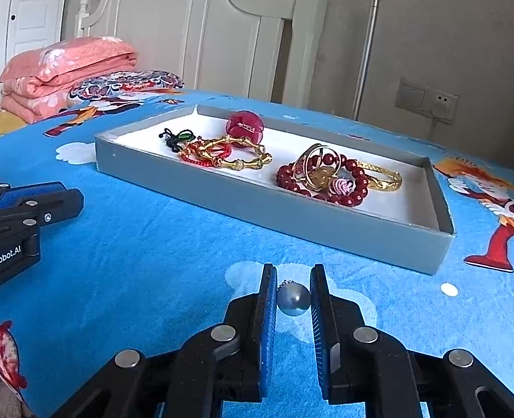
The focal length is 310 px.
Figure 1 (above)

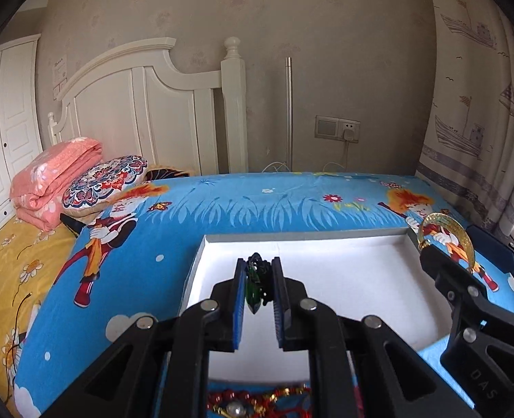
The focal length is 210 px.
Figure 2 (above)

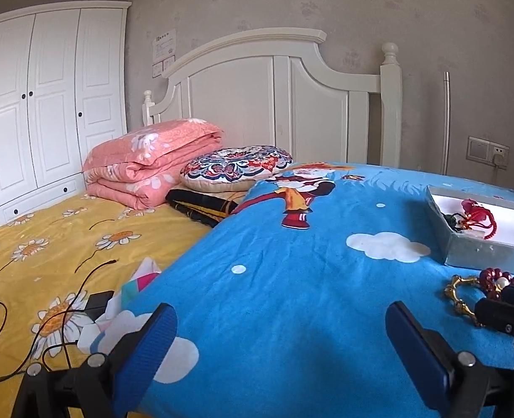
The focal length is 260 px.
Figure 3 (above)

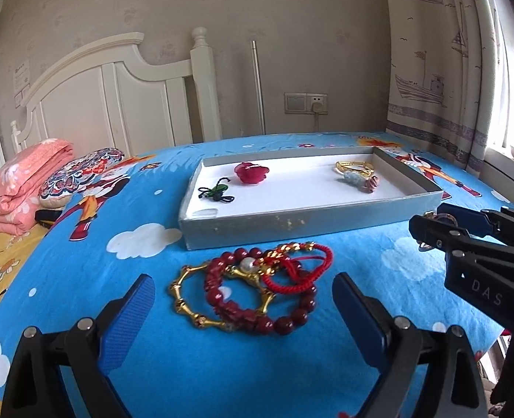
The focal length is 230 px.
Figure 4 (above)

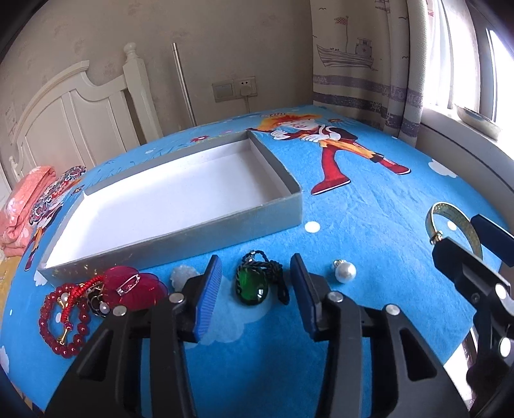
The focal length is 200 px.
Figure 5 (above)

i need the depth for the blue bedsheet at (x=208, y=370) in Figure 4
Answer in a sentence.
The distance from the camera to the blue bedsheet at (x=208, y=370) in Figure 4 comes out to 10.5 cm.
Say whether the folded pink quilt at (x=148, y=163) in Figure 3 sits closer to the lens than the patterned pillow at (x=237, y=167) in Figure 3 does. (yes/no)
No.
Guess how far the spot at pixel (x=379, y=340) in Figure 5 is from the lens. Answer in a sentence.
The range from the camera to the spot at pixel (x=379, y=340) in Figure 5 is 5.4 cm.
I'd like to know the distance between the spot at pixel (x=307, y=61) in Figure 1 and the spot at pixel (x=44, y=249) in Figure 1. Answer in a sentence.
distance from the spot at pixel (x=307, y=61) in Figure 1 to the spot at pixel (x=44, y=249) in Figure 1 is roughly 86.2 cm
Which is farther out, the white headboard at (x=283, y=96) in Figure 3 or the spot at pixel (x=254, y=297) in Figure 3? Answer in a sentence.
Looking at the white headboard at (x=283, y=96) in Figure 3 and the spot at pixel (x=254, y=297) in Figure 3, the one further back is the white headboard at (x=283, y=96) in Figure 3.
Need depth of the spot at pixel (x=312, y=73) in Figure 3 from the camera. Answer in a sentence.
From the look of it, the spot at pixel (x=312, y=73) in Figure 3 is 91.6 cm from the camera.
